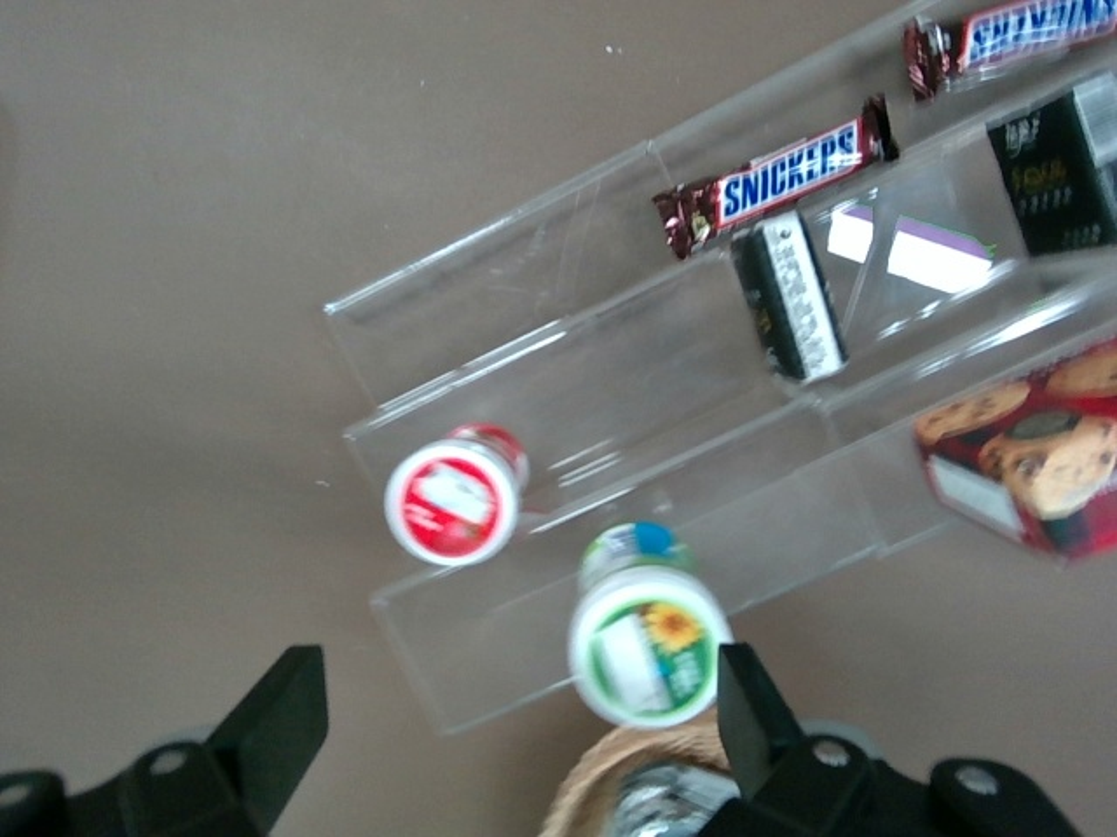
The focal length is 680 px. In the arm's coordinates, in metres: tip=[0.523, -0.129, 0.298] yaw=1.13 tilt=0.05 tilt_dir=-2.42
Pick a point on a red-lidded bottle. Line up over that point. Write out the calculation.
Red-lidded bottle: at (456, 499)
Where the gripper would land: (574, 448)
Offset right in the picture ≈ -0.044 m
Offset up in the picture ≈ 0.005 m, ignoring height (the point only appears below the landing spot because of the viewpoint)
Picture right, in the arm's axes = (cos(yaw), sin(yaw)) = (cos(1.13), sin(1.13)) = (0.427, 0.904)
Picture up, in the arm's axes = (-sin(yaw), cos(yaw)) = (-0.904, 0.427)
Move = offset right × picture right + offset up × picture up = -0.044 × (0.427, 0.904) + 0.005 × (-0.904, 0.427) = (-0.023, -0.038) m
Goal = tip + move = (0.523, -0.129) + (-0.023, -0.038) = (0.500, -0.167) m
Distance to move = √((-0.023)² + (-0.038)²) = 0.044 m
Lined up already (within 0.02 m)? 0.044 ≥ 0.02, so no
